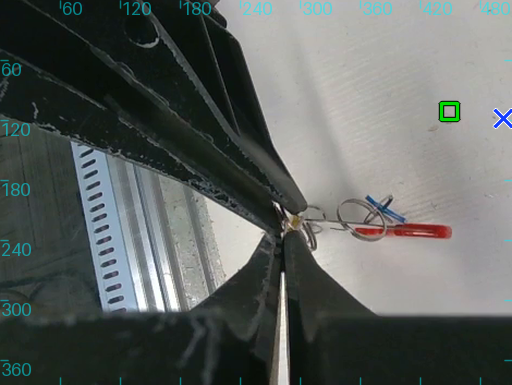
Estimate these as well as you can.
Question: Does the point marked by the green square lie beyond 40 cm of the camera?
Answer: No.

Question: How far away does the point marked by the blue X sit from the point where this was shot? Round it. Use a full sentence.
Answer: The point marked by the blue X sits 27 cm from the camera.

